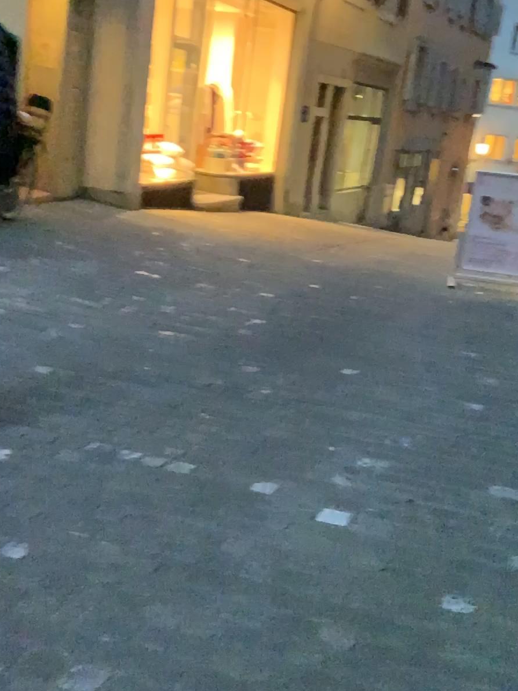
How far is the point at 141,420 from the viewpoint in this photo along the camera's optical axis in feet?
12.0

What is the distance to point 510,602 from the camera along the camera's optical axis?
2544 mm

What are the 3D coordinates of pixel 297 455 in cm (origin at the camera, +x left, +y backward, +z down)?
(-15, -346, 41)

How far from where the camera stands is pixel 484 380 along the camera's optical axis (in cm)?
482

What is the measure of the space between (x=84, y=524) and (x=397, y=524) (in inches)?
39.0

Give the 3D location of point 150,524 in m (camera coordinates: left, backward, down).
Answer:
(0.33, -2.78, 0.54)

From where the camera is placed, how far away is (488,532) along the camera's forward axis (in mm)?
2976

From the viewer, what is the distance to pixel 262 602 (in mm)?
2415

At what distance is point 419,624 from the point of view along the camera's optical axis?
2381 millimetres

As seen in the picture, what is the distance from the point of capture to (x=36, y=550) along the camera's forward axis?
254 cm

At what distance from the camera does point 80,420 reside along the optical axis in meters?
3.56

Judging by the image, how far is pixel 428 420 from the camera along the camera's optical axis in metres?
4.03

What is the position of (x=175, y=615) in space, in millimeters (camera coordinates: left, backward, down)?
(208, -2306, 680)
